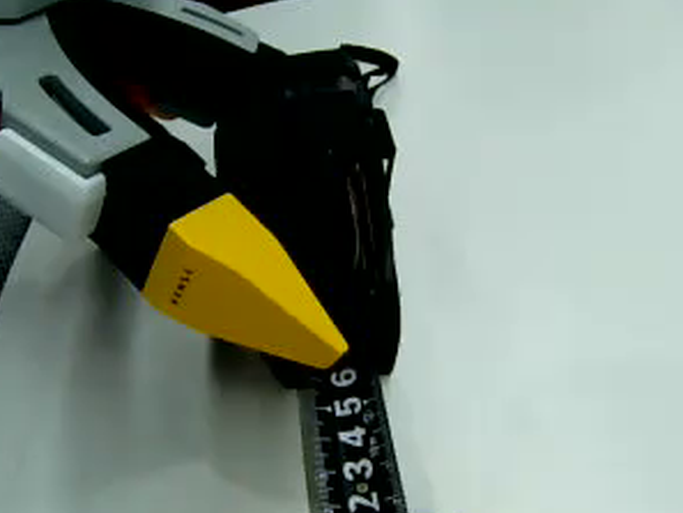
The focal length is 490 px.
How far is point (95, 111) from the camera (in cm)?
9.9
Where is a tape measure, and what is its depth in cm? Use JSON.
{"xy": [357, 493], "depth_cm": 11.5}
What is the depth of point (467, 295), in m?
0.169
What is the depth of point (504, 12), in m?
0.338
